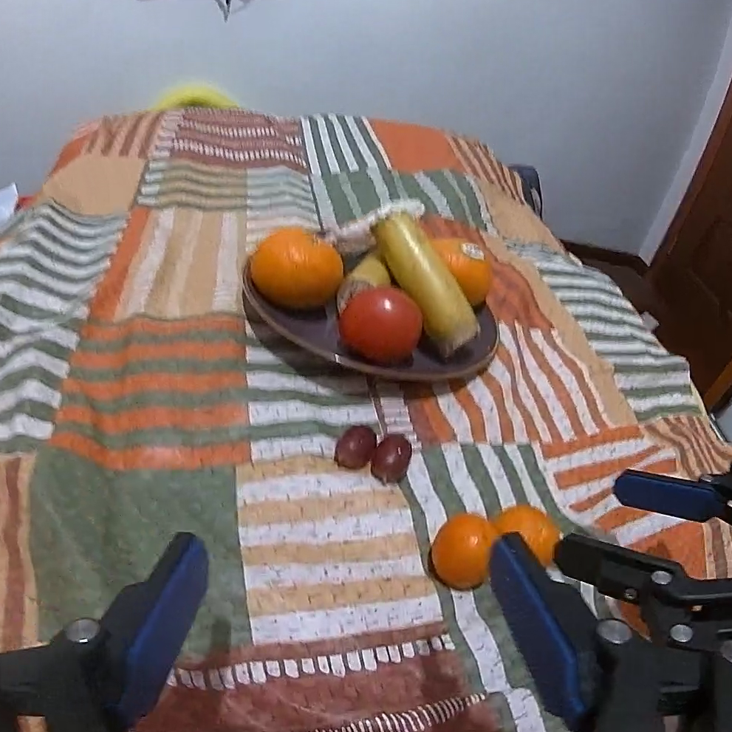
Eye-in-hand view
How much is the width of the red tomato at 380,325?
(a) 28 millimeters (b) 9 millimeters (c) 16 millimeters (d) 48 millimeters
(d) 48 millimeters

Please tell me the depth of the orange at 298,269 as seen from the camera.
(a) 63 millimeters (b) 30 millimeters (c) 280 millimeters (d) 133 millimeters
(c) 280 millimeters

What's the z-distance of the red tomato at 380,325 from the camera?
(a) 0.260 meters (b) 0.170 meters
(a) 0.260 meters

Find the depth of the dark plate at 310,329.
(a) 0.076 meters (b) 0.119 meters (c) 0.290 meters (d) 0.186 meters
(c) 0.290 meters

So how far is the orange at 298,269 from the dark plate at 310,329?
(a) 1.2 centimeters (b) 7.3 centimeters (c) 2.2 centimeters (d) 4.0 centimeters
(d) 4.0 centimeters

